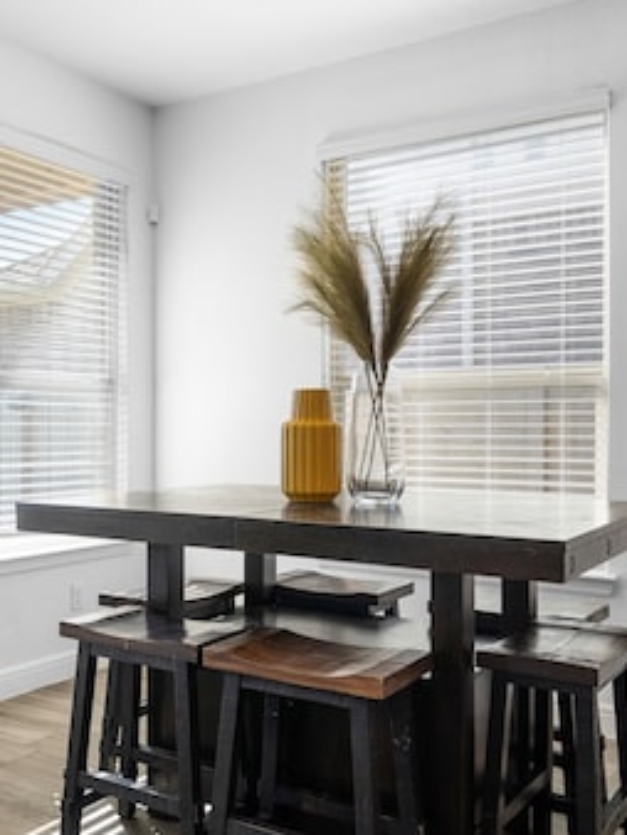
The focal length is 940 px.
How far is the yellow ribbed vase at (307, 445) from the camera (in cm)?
241.6
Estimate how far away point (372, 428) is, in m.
2.36
